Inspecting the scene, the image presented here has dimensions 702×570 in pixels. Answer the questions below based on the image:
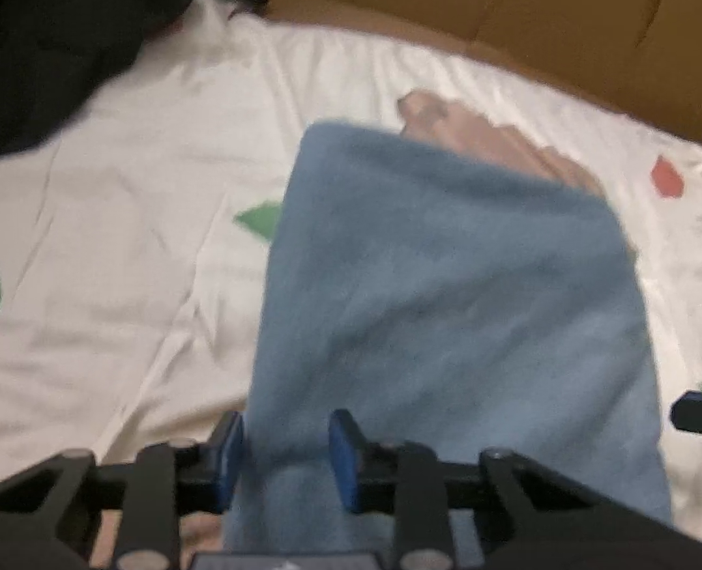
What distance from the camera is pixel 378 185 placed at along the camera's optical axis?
0.200 m

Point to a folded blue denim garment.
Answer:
[452, 292]

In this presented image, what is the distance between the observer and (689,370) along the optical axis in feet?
1.053

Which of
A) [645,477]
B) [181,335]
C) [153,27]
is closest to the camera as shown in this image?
[645,477]

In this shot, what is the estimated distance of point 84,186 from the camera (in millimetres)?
287

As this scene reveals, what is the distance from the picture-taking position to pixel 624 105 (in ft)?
1.789

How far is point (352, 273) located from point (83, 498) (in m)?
0.131

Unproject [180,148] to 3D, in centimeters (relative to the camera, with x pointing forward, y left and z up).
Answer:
(32.2, 12.1, 10.0)

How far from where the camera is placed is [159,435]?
215 millimetres

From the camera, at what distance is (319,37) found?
0.453 metres

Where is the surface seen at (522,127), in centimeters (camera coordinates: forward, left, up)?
(43.5, -17.2, 15.5)

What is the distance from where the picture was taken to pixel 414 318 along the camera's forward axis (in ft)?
0.618

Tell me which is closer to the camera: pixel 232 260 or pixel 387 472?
pixel 387 472

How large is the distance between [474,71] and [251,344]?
398 millimetres

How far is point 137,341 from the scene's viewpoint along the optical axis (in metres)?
0.238

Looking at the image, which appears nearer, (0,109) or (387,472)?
(387,472)

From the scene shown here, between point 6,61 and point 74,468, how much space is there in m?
0.379

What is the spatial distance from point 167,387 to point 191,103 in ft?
0.780

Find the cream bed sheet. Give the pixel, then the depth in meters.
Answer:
[62, 239], 0.260 meters
